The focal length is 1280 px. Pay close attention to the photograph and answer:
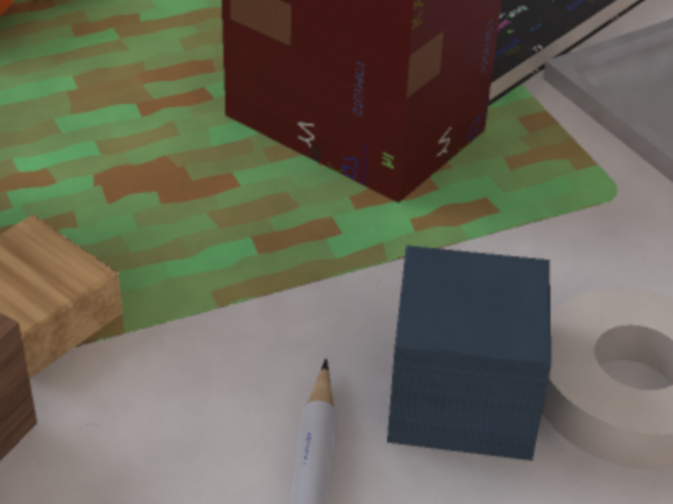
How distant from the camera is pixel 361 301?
0.520 m

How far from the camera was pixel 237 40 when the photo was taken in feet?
1.882

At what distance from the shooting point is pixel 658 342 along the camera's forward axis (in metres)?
0.490

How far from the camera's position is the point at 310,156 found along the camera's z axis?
1.919ft

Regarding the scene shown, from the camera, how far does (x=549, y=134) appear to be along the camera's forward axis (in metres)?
0.605

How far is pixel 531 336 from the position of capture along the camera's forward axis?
0.437 meters

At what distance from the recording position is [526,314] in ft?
1.459

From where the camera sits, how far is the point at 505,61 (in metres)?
0.624

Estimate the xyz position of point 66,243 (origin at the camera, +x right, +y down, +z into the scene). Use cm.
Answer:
(-10.7, -0.3, 50.4)

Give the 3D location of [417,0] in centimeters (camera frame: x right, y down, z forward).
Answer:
(3.1, -9.8, 49.7)

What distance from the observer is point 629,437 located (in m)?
0.453
